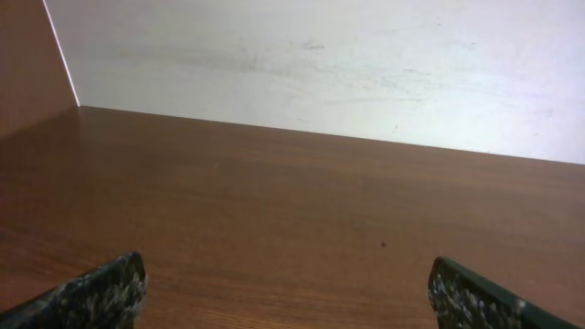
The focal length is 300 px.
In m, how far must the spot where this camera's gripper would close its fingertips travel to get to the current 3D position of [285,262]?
0.234

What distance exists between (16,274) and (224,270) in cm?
19.5

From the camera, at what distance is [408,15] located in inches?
19.89

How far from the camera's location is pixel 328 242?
34.9 cm

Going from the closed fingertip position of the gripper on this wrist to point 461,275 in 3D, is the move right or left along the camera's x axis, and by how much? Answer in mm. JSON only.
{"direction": "right", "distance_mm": 47}

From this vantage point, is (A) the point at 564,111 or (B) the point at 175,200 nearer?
(B) the point at 175,200

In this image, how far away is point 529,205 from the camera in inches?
17.62

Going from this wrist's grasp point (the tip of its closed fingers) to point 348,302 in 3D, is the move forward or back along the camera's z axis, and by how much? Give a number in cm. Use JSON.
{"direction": "forward", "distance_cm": 18.6}

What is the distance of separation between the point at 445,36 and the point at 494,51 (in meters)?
0.091

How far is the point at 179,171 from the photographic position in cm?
46.1

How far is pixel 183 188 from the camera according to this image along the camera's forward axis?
1.387 feet

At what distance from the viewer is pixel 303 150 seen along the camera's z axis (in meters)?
0.554

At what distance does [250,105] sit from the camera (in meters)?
0.622

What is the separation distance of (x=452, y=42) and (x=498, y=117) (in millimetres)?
176

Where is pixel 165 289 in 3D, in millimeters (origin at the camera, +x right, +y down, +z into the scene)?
(-121, 118, 279)

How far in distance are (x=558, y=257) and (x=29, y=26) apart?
3.032 feet

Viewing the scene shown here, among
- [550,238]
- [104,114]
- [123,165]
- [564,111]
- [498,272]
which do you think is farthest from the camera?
[104,114]

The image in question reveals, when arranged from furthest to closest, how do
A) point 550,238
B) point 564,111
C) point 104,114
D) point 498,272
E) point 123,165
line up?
point 104,114 > point 564,111 > point 123,165 > point 550,238 > point 498,272

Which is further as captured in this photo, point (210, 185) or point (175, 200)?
point (210, 185)

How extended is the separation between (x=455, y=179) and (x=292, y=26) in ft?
1.291

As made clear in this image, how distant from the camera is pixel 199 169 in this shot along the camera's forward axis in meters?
0.470

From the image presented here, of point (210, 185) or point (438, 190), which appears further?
point (438, 190)

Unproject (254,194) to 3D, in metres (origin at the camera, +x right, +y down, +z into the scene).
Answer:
(-0.055, 0.042, 0.424)

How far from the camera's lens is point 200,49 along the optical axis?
0.580 m

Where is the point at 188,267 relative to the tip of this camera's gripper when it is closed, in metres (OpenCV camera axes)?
(-0.106, 0.071, 0.208)

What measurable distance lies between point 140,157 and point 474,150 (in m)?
0.636

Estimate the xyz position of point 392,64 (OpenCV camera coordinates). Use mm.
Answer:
(183, -186, 547)
